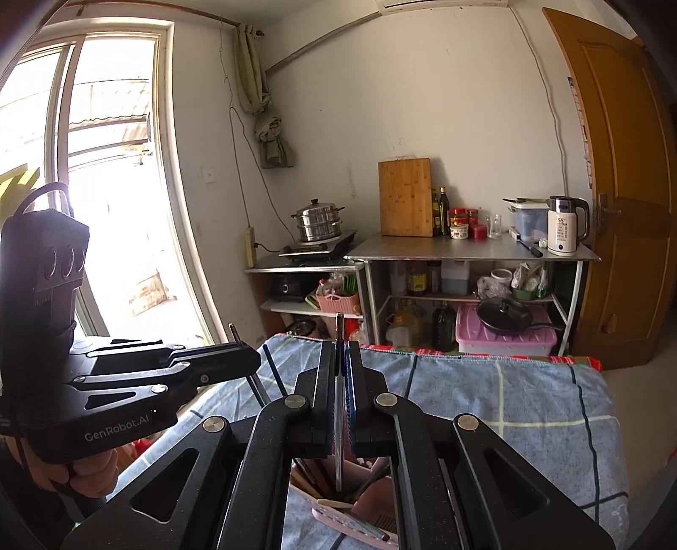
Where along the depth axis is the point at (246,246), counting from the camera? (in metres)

~1.44m

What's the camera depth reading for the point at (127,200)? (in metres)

~2.35m

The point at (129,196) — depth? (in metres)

~2.37m

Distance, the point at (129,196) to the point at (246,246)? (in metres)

~2.44m

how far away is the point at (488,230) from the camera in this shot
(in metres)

~1.20m

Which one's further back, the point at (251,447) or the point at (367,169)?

the point at (367,169)

